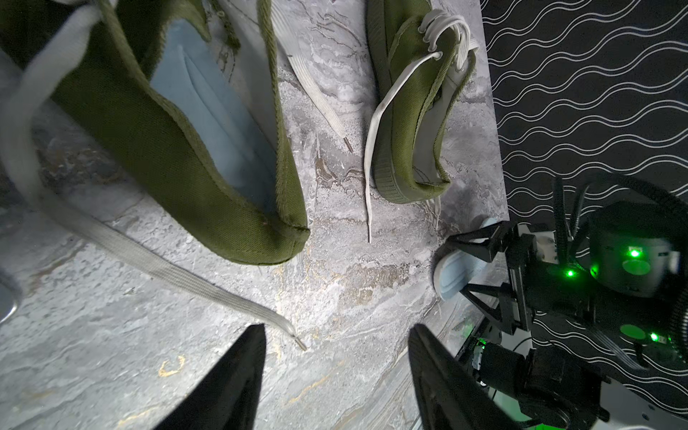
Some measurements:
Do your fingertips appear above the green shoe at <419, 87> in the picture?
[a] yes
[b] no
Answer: [b]
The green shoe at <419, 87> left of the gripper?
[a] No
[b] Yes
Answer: [a]
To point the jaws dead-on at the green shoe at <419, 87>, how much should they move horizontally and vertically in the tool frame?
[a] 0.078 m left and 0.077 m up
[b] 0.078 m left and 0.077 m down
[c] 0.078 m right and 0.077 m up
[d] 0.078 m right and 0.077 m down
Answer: [c]
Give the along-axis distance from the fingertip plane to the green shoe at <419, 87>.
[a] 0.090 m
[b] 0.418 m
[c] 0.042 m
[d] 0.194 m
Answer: [d]
